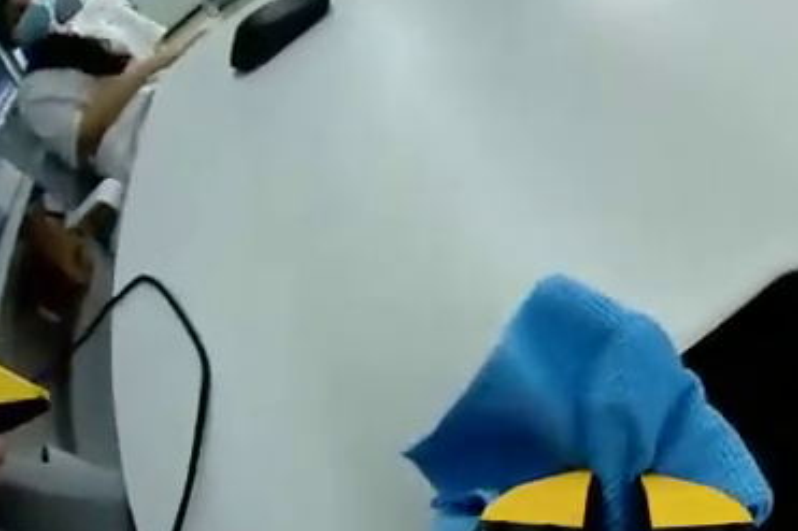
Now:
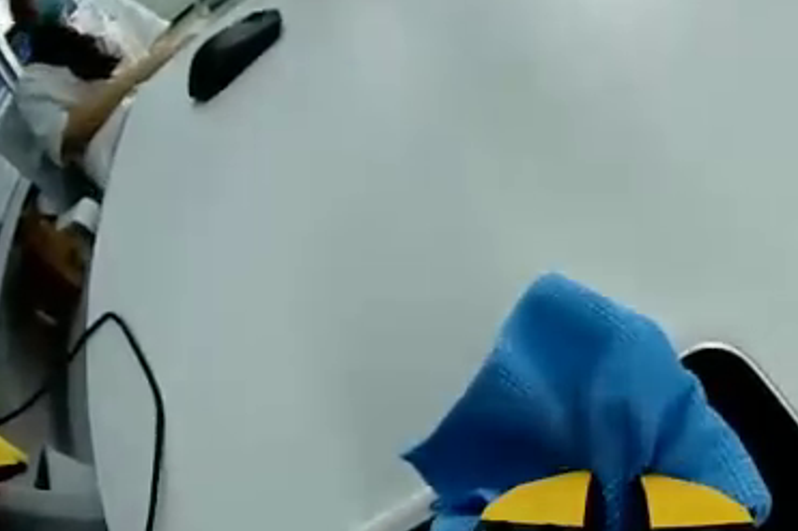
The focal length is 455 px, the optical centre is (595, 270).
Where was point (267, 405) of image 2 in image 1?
[330, 353]
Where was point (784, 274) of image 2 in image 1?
out of view
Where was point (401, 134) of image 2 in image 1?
[465, 97]
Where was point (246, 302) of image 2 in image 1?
[303, 254]
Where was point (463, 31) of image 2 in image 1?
[515, 10]
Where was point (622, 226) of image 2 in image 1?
[690, 176]
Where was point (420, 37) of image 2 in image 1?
[472, 15]
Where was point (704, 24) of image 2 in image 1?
[740, 12]
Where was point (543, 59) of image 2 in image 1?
[597, 36]
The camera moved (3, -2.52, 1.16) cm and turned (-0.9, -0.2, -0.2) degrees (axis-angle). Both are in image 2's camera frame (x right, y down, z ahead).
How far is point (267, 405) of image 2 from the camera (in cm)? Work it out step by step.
In image 1: (330, 353)
Lens distortion: too large to triangulate
Depth by eye ≈ 14.5 cm
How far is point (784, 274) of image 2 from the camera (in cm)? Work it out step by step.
In image 1: out of view, so can't triangulate
Depth by eye ≈ 15.9 cm
